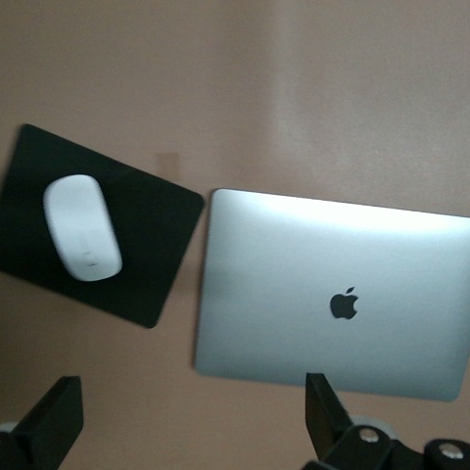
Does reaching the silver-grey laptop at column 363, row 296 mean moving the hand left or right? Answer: right
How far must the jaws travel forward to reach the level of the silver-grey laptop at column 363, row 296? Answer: 24.4 cm
